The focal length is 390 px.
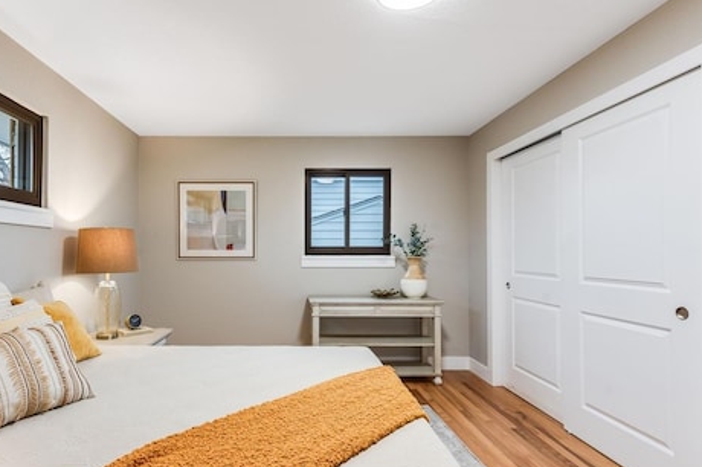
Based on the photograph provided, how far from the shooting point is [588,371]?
2.64 m

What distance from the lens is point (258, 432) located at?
1.16 metres

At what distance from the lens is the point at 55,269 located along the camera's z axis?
2347 mm

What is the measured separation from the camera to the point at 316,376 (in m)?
1.81

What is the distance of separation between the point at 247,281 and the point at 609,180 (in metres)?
3.01

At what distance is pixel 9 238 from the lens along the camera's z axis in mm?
1945

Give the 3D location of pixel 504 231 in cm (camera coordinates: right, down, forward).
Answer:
(134, -1, 376)

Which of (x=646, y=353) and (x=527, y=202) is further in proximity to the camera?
(x=527, y=202)

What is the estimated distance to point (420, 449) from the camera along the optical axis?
1168 mm

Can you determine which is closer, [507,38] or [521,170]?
[507,38]

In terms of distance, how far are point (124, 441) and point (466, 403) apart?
2.73m

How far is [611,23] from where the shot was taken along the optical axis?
231cm

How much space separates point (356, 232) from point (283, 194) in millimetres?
865

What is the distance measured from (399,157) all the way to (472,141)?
743mm

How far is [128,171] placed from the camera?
3.56 metres

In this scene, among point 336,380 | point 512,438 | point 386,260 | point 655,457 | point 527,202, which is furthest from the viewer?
point 386,260

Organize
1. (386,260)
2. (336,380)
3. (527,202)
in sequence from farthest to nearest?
(386,260) > (527,202) > (336,380)

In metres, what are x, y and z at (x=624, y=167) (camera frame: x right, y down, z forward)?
(1.49, -0.36, 2.43)

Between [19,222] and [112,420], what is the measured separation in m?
1.53

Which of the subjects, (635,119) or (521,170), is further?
(521,170)

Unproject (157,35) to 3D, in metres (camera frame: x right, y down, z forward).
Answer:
(-1.08, -1.09, 2.08)

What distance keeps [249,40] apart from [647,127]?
7.10ft

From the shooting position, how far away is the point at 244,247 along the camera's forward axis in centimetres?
391
